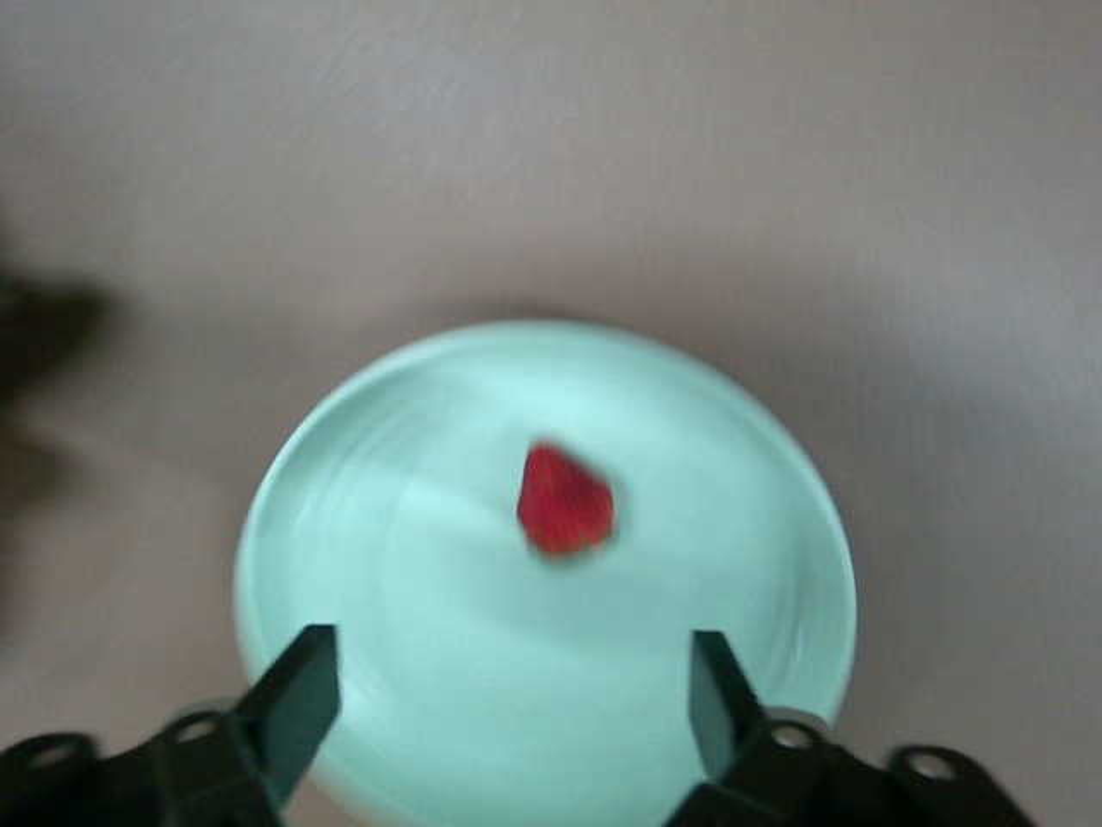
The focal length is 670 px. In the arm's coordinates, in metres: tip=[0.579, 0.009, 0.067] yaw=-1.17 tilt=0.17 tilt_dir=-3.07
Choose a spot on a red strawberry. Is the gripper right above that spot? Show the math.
Red strawberry: pixel (563, 509)
Where the gripper would land: (538, 547)
Error right in the picture ~ 0.011 m
Error up in the picture ~ 0.026 m
Picture right, in the arm's axes = (cos(yaw), sin(yaw)) = (cos(-1.17), sin(-1.17)) = (0.390, -0.921)
Picture up, in the arm's axes = (-sin(yaw), cos(yaw)) = (0.921, 0.390)
Move = error right * picture right + error up * picture up = 0.011 * (0.390, -0.921) + 0.026 * (0.921, 0.390) = (0.028, 0.000) m
New position = tip + move = (0.579, 0.009) + (0.028, 0.000) = (0.607, 0.009) m
Distance to move = sqrt(0.028**2 + 0.000**2) = 0.028 m
Lined up (within 0.02 m)? 0.028 >= 0.02, so no
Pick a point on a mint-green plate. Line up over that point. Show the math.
Mint-green plate: pixel (513, 684)
Where the gripper would land: (538, 547)
Error right in the picture ~ -0.011 m
Error up in the picture ~ -0.056 m
Picture right, in the arm's axes = (cos(yaw), sin(yaw)) = (cos(-1.17), sin(-1.17)) = (0.390, -0.921)
Picture up, in the arm's axes = (-sin(yaw), cos(yaw)) = (0.921, 0.390)
Move = error right * picture right + error up * picture up = -0.011 * (0.390, -0.921) + (-0.056) * (0.921, 0.390) = (-0.056, -0.012) m
New position = tip + move = (0.579, 0.009) + (-0.056, -0.012) = (0.523, -0.003) m
Distance to move = sqrt((-0.056)**2 + (-0.012)**2) = 0.057 m
Lined up before the move (within 0.02 m)? 0.057 >= 0.02, so no
